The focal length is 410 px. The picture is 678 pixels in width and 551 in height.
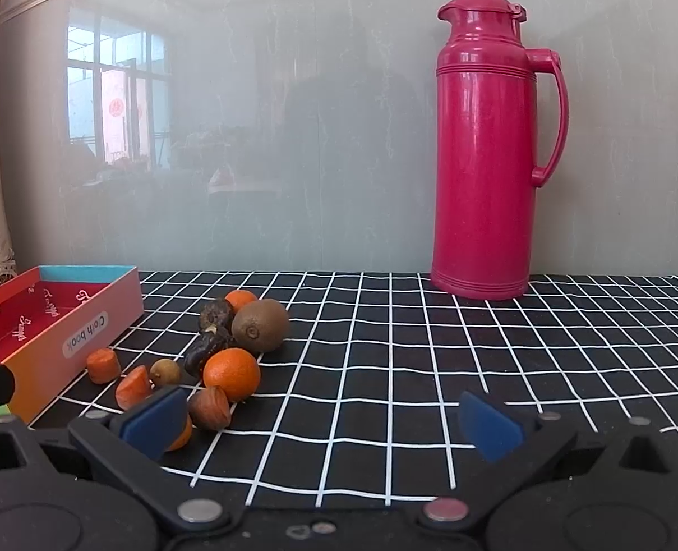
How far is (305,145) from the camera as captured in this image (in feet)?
1.861

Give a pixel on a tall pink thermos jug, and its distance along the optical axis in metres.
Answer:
(489, 152), 0.442 metres

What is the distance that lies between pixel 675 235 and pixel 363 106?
1.855ft

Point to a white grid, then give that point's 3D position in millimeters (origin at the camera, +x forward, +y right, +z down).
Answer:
(531, 359), at (347, 176, 75)

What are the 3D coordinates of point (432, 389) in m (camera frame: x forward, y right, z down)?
(0.312, 0.073, 0.088)

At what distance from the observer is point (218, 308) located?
0.386 metres

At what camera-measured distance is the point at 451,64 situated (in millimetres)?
435

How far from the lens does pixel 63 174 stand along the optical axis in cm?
60.7

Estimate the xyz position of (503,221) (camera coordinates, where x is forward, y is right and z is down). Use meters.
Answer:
(0.460, 0.192, -0.064)

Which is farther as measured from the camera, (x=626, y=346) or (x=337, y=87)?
(x=337, y=87)

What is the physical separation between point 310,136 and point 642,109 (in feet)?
1.737

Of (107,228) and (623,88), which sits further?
(107,228)

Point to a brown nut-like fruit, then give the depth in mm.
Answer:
(210, 408), 254 mm

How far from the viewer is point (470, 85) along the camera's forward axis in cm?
42.7

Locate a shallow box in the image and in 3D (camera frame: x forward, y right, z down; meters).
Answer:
(77, 343), at (0.315, -0.231, 0.058)

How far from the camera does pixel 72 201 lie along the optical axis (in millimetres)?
620

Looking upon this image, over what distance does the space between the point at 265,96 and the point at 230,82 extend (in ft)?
0.192

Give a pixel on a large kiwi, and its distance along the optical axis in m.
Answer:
(259, 326), 0.349 m

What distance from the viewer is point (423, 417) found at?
0.916 ft

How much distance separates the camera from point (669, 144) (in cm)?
50.0

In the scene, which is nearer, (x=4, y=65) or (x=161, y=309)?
(x=161, y=309)

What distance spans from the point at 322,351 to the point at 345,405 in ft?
0.279
